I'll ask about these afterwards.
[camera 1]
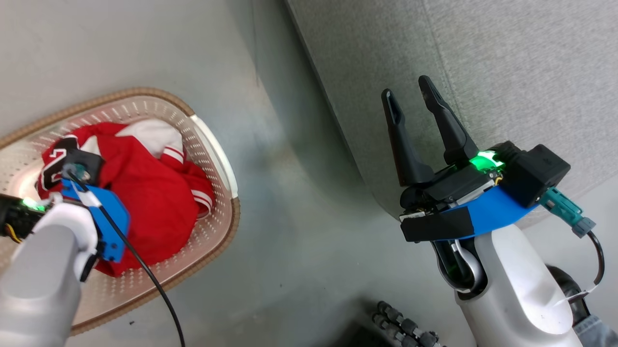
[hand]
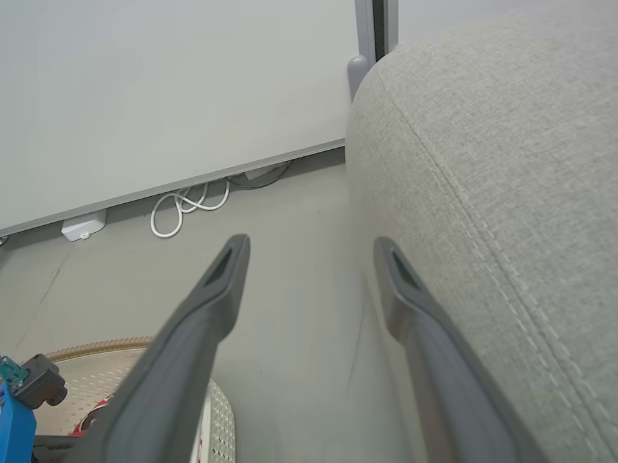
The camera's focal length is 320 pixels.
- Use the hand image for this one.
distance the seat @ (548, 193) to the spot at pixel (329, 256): 45.9 cm
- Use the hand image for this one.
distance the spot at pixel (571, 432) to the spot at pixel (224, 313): 11.3 cm
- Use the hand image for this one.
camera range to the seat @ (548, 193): 13.1 cm
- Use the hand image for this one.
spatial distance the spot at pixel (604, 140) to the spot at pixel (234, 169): 65.7 cm
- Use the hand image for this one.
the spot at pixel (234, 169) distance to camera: 70.9 cm
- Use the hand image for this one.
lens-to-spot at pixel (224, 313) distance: 8.2 cm
